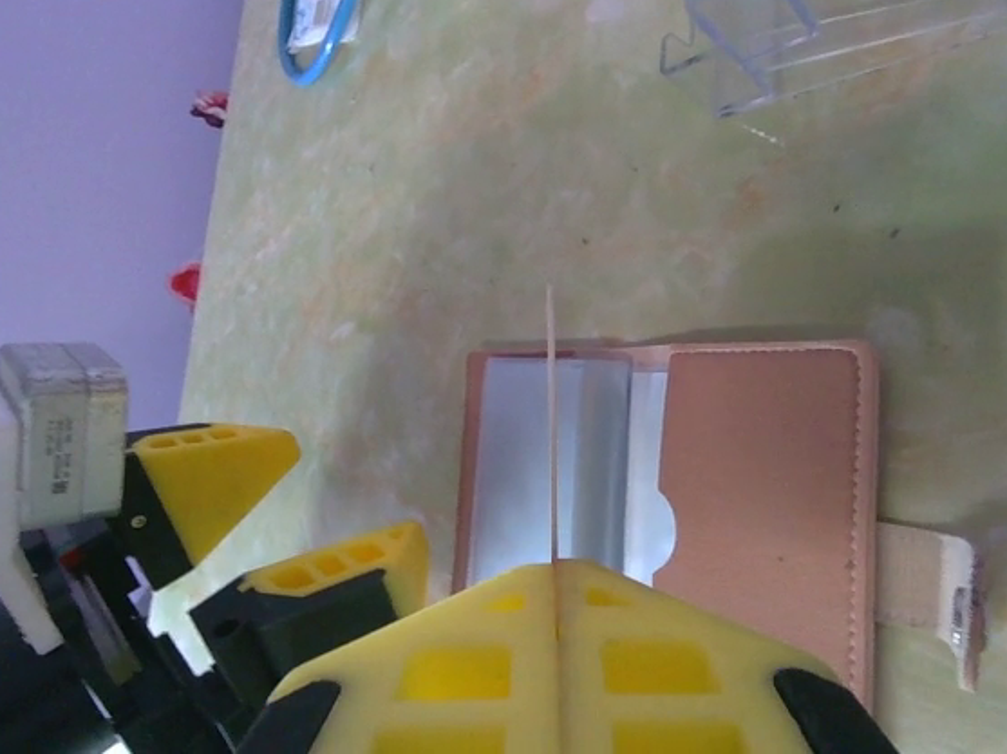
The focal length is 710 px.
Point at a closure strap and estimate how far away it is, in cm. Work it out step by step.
Pixel: (928, 584)
Opposite edges: (877, 607), (982, 607)
Size in the image = 982 - 877 = 105 px
True size ≈ 2.1 cm
Distance from the camera = focal length * true size / size in the image = 710 * 2.1 / 105 = 14.2 cm
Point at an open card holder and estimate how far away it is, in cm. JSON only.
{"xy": [752, 463], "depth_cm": 18.3}
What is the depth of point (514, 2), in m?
0.304
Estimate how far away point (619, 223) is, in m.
0.237
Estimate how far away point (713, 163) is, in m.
0.211
